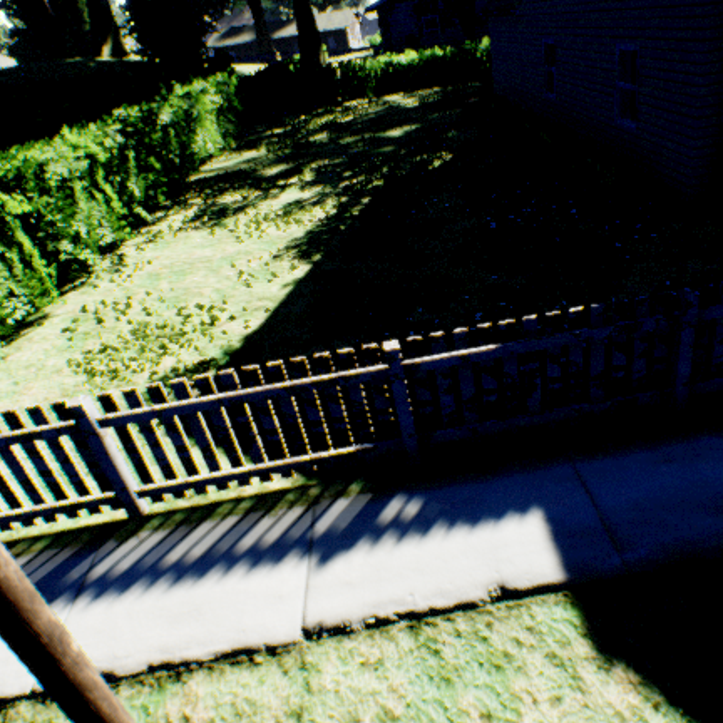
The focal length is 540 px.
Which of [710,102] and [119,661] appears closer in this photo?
[119,661]

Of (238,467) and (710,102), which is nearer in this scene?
(238,467)

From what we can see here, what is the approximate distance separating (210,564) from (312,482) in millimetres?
1021

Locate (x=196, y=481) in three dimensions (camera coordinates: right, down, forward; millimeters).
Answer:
(-1404, 1009, 5115)

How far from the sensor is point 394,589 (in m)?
3.99

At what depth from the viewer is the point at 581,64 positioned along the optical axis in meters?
11.7

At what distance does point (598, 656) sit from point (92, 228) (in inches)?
431

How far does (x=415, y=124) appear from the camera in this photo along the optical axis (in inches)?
761

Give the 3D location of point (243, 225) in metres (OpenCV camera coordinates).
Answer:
(-2.57, -3.11, 12.14)

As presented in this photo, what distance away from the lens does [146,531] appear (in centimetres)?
500

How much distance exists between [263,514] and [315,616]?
3.63 ft

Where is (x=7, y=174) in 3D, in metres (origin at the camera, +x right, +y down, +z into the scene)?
(-5.78, -3.16, 9.38)

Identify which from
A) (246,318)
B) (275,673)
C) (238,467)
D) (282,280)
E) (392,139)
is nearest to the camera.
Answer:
(275,673)

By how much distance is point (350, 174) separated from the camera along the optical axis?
14352mm

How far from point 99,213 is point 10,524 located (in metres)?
7.50

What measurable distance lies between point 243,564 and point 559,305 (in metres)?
4.76

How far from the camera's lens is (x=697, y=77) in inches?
294

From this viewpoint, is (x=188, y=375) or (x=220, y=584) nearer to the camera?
(x=220, y=584)

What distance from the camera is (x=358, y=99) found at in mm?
28350

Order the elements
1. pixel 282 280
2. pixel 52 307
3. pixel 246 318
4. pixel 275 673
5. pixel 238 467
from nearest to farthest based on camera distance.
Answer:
pixel 275 673 → pixel 238 467 → pixel 246 318 → pixel 282 280 → pixel 52 307

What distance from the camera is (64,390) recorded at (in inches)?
296

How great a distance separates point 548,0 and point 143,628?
15926 millimetres

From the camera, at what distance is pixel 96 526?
519cm
